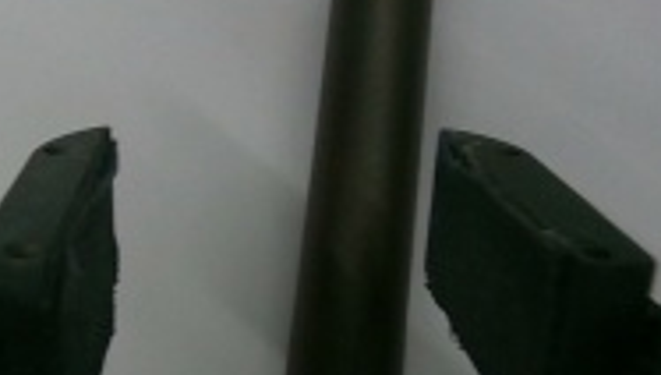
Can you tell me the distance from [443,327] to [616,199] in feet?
0.133

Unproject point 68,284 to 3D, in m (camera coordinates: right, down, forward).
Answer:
(-0.024, 0.009, 0.070)

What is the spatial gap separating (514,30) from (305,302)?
0.073 metres

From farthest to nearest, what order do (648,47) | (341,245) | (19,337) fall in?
(648,47)
(341,245)
(19,337)

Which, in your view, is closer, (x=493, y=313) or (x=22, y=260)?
(x=22, y=260)

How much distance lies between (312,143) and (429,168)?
0.022 metres

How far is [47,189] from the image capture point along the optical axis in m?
0.080

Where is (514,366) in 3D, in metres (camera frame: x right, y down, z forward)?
(0.018, 0.018, 0.083)

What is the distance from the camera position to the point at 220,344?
142 mm

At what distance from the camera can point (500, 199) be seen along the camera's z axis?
8.5 cm

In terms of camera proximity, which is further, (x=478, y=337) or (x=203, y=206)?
(x=203, y=206)

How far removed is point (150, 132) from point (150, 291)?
0.100 feet

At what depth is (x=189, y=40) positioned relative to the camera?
15.0 cm

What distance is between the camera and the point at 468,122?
0.153 meters

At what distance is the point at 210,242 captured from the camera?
144 mm

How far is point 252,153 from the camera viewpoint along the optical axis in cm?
14.8

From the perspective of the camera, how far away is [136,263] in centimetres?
14.2

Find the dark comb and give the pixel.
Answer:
(383, 125)
